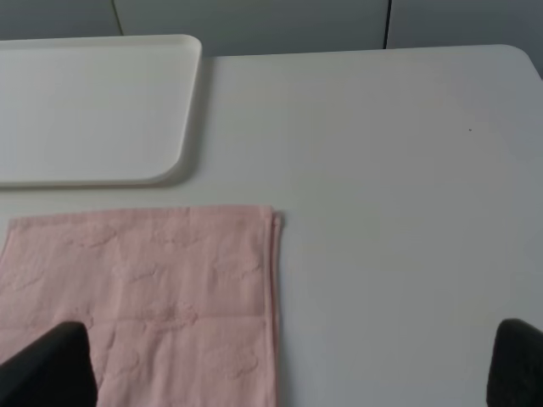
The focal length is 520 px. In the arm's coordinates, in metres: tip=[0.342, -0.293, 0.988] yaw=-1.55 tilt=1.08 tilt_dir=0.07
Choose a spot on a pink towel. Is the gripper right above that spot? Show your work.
Pink towel: at (170, 287)
Where the gripper would land: below the image
Offset right in the image: about -0.093 m
Offset up in the image: about 0.156 m
Image right, in the arm's axes = (cos(yaw), sin(yaw)) = (cos(-1.55), sin(-1.55)) = (0.021, -1.000)
Image up, in the arm's axes = (-sin(yaw), cos(yaw)) = (1.000, 0.021)
Move = offset right * image right + offset up * image up = -0.093 * (0.021, -1.000) + 0.156 * (1.000, 0.021) = (0.154, 0.096) m
Goal = tip + move = (0.342, -0.293) + (0.154, 0.096) = (0.496, -0.197) m
Length of the move = sqrt(0.154^2 + 0.096^2) = 0.181 m
Lined up (within 0.02 m)? 0.181 >= 0.02, so no
